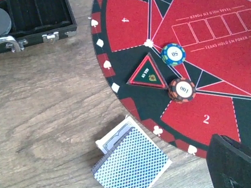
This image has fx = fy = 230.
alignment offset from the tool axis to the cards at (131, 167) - right 0.04 meters, down 0.18 meters
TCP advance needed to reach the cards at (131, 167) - 0.15 meters
